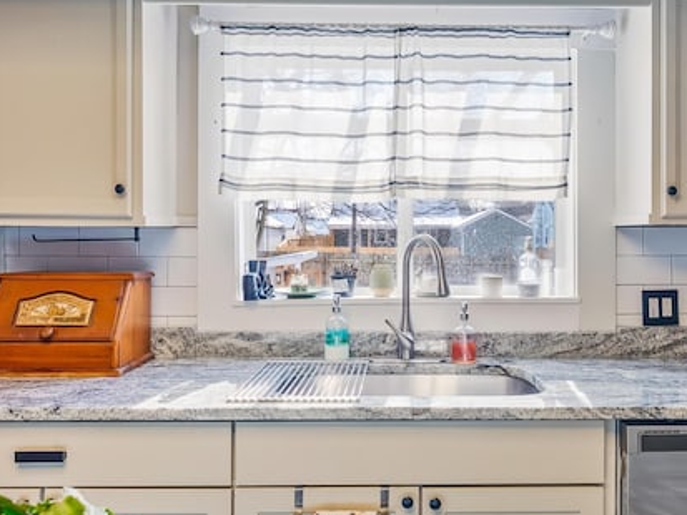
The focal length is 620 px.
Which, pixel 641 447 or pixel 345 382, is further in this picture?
pixel 345 382

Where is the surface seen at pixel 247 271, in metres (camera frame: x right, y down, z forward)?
(-0.34, 0.05, 2.27)

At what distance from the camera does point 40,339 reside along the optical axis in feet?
6.25

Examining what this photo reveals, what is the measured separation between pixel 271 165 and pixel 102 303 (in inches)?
28.2

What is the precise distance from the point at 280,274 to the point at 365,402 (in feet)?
2.87

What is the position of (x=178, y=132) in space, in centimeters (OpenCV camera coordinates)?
(-57, -44, 221)

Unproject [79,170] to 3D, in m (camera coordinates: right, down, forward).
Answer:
(-0.78, -0.26, 1.90)

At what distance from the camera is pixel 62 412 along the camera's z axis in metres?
1.56

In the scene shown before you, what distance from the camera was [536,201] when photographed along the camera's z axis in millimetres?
2252

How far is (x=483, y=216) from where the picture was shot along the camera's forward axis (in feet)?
7.48

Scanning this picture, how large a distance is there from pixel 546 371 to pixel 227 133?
1346 mm

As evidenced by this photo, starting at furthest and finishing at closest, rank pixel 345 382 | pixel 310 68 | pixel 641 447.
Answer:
pixel 310 68 > pixel 345 382 > pixel 641 447

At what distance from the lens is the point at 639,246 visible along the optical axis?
2110 millimetres

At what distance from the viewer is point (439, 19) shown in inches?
84.8

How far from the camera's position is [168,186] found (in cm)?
213

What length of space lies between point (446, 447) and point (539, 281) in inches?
36.1

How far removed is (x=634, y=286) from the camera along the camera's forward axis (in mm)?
2111

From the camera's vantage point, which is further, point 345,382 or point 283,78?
point 283,78

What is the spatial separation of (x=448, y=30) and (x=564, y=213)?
2.58 feet

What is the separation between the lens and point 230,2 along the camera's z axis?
192cm

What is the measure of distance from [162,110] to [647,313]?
5.89 ft

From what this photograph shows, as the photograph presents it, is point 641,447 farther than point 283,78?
No

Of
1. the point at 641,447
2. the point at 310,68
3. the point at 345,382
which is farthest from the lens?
the point at 310,68
